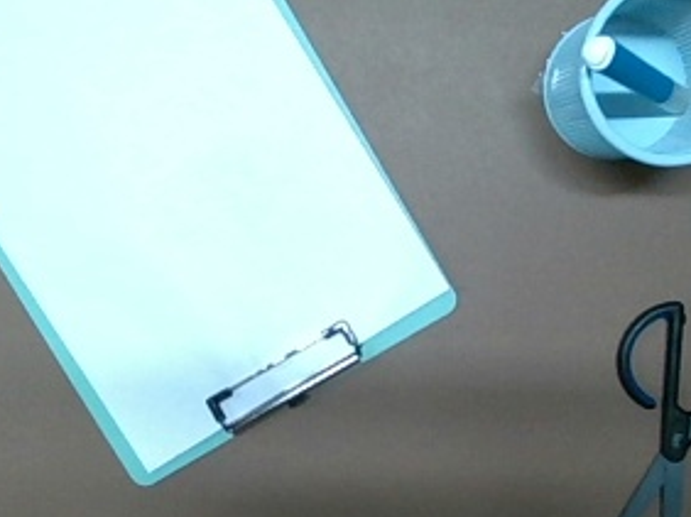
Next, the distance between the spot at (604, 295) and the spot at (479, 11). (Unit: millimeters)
The distance separating the spot at (604, 295) and the spot at (479, 11) is roughly 177 mm.

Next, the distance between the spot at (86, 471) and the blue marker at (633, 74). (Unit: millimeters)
The distance separating the spot at (86, 471) and the blue marker at (633, 74) is roughly 378 mm.

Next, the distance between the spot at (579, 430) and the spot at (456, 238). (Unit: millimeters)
The distance separating the spot at (579, 430) and the spot at (456, 238) is roughly 134 mm.

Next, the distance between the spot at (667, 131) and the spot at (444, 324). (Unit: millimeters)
The distance separating the spot at (667, 131) and the spot at (444, 324) is roughly 164 mm.

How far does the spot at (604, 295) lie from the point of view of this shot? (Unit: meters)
The range from the camera to the spot at (604, 295) is 0.550 m.

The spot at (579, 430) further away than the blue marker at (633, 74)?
yep

